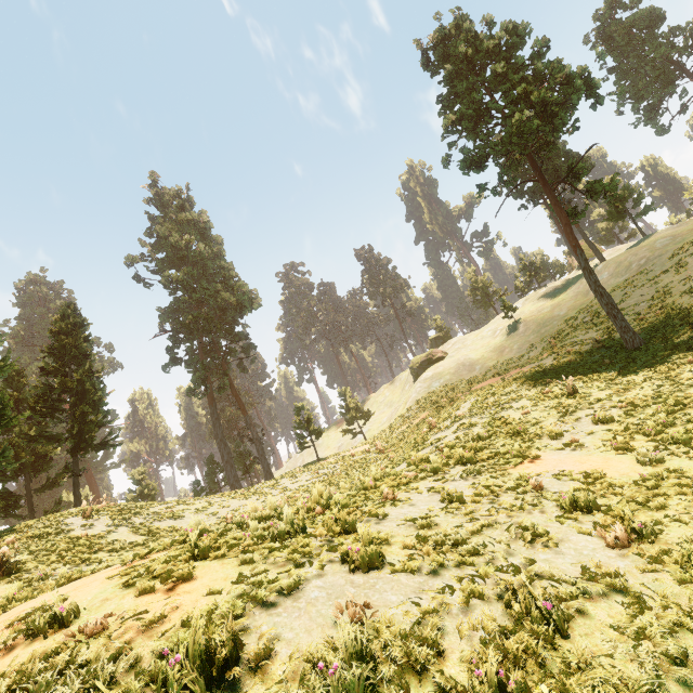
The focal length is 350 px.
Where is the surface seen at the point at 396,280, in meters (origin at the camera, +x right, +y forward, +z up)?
(11.14, 76.69, 14.50)

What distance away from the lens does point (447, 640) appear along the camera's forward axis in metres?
3.64

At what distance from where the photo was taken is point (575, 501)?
6699 mm

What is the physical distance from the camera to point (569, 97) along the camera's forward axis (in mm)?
19172

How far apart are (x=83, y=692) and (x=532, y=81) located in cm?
2692

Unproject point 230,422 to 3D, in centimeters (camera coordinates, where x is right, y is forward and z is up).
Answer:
(-1830, 5447, -1200)

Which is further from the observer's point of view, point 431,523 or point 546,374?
point 546,374

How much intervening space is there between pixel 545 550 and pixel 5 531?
2033cm

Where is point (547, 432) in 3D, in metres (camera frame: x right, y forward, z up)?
(6.77, 11.68, -2.90)

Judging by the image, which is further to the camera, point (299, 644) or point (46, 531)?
point (46, 531)

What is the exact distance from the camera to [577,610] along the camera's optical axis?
4.02 meters

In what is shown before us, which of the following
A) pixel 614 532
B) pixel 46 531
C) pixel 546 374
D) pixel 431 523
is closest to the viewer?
pixel 614 532

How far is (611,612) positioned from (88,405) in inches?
1171

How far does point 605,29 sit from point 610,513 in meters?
67.6

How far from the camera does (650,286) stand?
26266 mm

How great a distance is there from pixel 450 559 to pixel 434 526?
1246mm

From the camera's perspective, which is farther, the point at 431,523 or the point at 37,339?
the point at 37,339

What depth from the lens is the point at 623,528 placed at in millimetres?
5324

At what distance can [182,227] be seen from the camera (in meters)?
46.1

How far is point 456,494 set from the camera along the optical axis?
7.55m

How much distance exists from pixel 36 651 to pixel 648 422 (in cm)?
1332

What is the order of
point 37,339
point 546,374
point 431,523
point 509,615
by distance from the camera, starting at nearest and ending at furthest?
point 509,615 → point 431,523 → point 546,374 → point 37,339

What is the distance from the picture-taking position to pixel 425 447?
1542 centimetres
